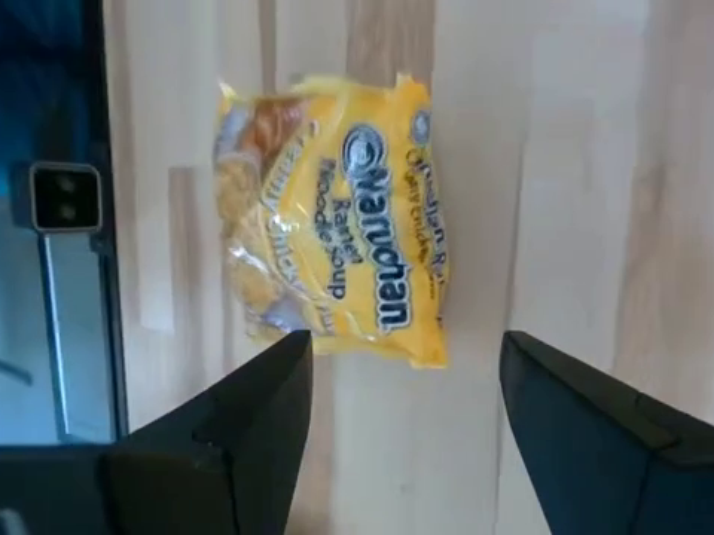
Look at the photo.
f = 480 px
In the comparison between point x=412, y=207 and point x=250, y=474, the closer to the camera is point x=250, y=474.
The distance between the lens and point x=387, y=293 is 21cm.
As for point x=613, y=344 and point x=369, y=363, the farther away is point x=369, y=363.
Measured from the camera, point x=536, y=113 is 20cm away.
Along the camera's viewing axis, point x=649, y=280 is 19cm out.
